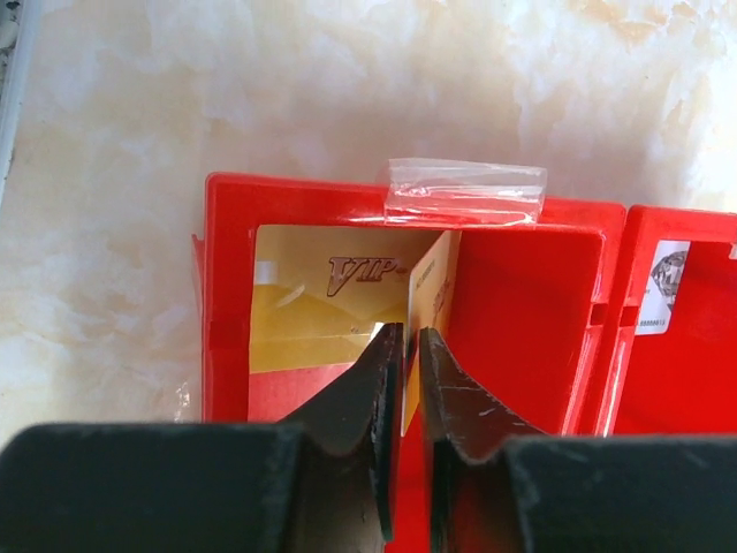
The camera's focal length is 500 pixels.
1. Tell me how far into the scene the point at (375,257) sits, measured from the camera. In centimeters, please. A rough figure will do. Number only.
19
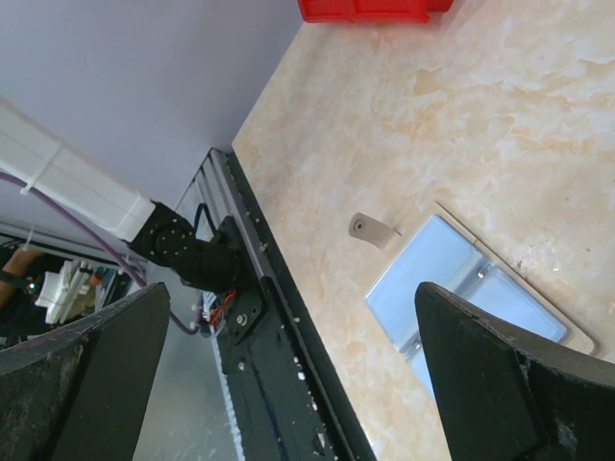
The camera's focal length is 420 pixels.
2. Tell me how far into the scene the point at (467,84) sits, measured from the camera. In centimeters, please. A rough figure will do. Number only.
35
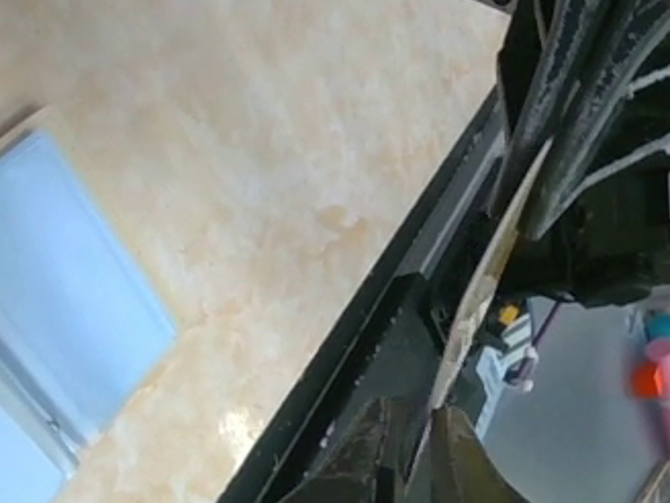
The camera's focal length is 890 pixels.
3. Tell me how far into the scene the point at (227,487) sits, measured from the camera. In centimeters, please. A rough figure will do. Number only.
39
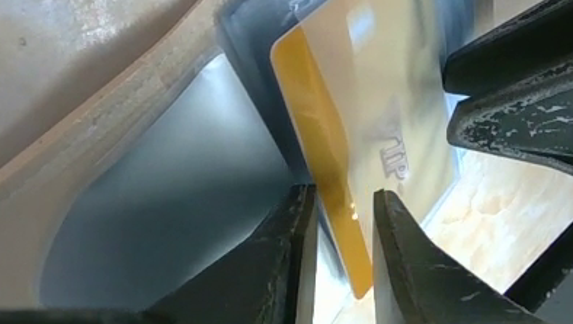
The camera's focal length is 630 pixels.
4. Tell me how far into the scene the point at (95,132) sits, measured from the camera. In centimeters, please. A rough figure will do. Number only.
12
